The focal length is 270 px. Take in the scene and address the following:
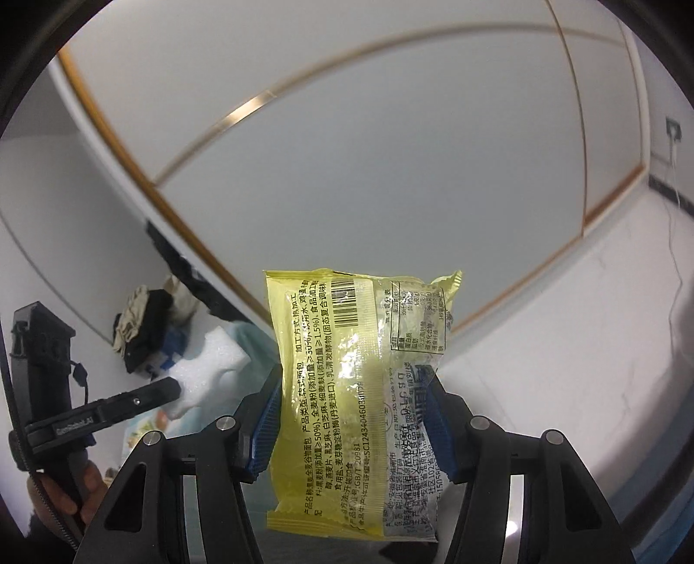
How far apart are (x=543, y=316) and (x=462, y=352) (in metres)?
0.240

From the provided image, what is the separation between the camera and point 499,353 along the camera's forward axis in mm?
560

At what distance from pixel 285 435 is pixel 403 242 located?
0.382 m

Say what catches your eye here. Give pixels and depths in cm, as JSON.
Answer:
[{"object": "yellow snack wrapper", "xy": [347, 391], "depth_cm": 9.3}]

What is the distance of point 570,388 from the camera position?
1.380 feet

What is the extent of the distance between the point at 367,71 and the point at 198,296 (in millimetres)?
506

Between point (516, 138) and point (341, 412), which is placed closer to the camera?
point (341, 412)

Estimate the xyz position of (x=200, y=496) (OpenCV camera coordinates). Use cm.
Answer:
(-3.5, 4.6, 4.2)

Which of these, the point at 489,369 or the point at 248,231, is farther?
the point at 489,369

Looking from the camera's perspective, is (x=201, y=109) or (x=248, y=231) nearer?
(x=201, y=109)

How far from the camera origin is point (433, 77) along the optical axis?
275 mm

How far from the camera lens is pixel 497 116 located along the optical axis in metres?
0.329

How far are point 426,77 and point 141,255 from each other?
2.340 m

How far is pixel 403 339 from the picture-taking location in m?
0.100

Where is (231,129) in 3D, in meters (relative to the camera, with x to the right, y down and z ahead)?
(-0.132, -0.184, 0.235)

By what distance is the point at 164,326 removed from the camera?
1.208m

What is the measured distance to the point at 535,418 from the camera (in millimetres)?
426

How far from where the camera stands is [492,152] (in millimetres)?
373
